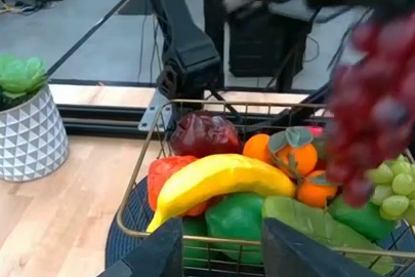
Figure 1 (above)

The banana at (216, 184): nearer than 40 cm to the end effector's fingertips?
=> yes
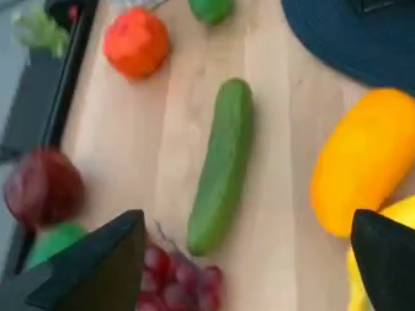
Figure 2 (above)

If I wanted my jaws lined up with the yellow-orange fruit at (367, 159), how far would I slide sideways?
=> Probably 9.1 cm right.
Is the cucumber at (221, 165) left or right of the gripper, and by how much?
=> Roughly 0.2 cm left.
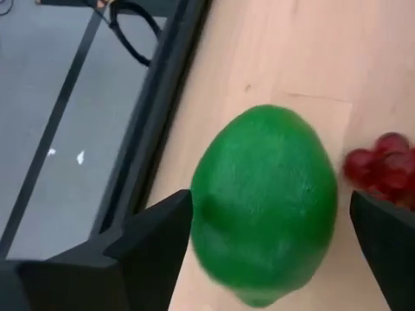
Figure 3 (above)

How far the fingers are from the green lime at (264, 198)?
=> Distance is 1.5 cm.
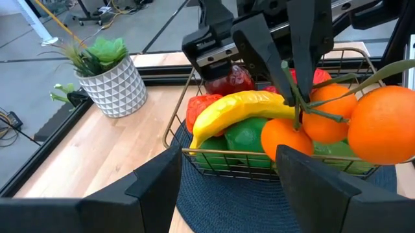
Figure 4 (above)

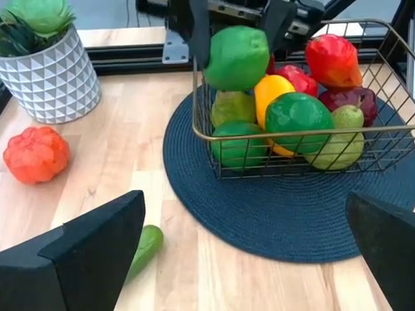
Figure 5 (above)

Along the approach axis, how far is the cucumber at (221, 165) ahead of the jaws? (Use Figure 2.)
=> Estimated 21.3 cm.
